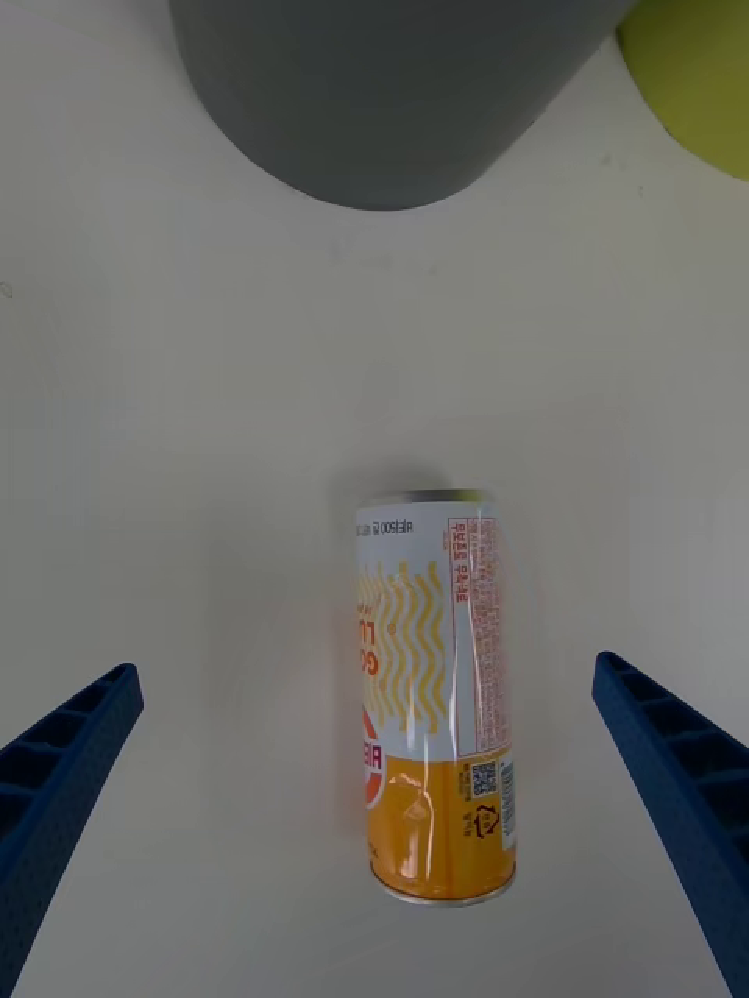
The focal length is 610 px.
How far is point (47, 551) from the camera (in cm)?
21.9
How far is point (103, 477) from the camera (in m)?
0.23
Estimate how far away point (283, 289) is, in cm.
25.0
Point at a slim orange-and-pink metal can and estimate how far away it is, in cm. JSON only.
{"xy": [433, 702], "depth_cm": 19.7}
